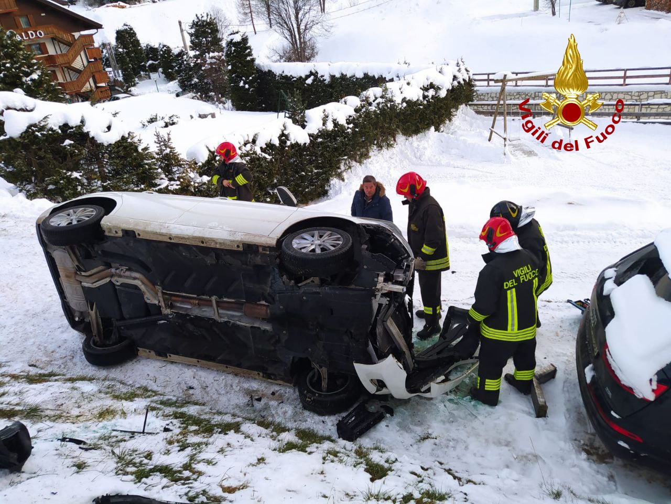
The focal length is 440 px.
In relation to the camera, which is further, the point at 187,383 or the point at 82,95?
the point at 82,95

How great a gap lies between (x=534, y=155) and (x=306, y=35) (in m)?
30.0

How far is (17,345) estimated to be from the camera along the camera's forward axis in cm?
475

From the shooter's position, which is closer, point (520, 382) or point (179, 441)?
point (179, 441)

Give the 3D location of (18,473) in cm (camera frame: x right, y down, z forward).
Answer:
(-188, 131, 259)

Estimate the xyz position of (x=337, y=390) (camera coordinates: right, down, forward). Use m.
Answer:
(0.02, 1.25, 3.94)

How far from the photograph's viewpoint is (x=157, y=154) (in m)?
8.62

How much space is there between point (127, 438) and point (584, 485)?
3.42 meters

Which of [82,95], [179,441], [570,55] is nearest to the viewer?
[179,441]

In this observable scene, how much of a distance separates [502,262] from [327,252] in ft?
4.81

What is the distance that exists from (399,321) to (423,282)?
1.14m

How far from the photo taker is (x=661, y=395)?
8.92 feet

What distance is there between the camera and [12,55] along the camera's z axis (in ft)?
43.0

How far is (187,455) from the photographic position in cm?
319

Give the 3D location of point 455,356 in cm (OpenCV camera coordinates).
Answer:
(113, 97, 410)

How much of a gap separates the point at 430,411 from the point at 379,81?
19637 mm

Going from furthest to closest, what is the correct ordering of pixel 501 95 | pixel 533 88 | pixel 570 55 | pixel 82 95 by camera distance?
pixel 82 95 → pixel 533 88 → pixel 501 95 → pixel 570 55

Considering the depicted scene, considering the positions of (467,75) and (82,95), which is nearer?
(467,75)

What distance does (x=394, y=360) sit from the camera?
3.50 metres

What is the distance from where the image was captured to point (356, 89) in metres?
22.2

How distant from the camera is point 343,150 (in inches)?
427

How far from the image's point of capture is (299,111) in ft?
35.7

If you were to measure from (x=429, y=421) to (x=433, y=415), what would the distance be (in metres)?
0.08
